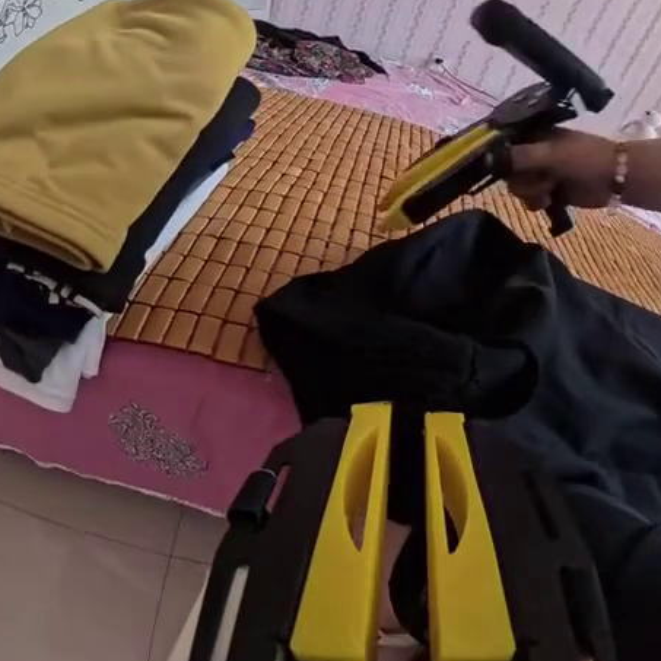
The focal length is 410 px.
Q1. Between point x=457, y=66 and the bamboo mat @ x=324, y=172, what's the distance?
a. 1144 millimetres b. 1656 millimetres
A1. b. 1656 millimetres

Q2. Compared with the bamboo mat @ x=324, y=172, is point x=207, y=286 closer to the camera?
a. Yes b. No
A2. a. Yes

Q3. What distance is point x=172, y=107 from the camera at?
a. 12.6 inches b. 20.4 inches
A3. a. 12.6 inches

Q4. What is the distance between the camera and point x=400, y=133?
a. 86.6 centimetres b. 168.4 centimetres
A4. a. 86.6 centimetres

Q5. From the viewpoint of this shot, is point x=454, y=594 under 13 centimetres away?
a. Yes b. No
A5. a. Yes

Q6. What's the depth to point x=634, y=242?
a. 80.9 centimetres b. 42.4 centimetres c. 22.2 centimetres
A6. a. 80.9 centimetres

